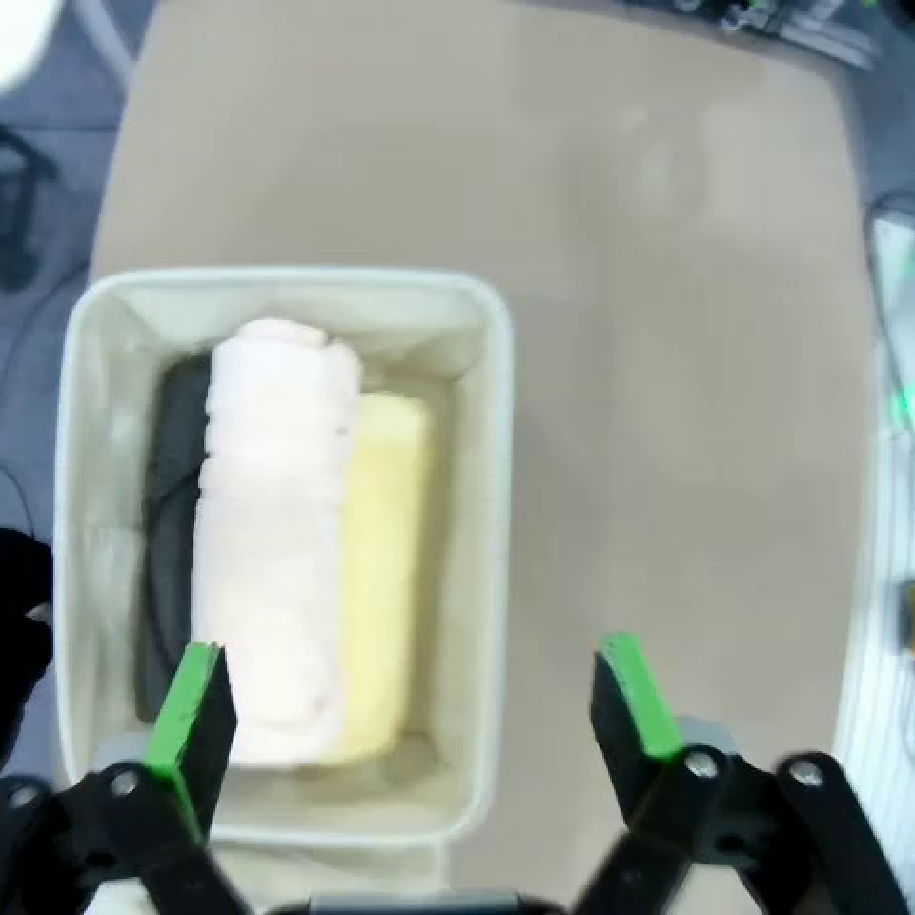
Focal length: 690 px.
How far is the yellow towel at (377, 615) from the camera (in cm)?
39.8
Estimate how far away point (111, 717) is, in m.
0.38
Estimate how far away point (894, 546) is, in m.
0.60
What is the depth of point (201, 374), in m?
0.37
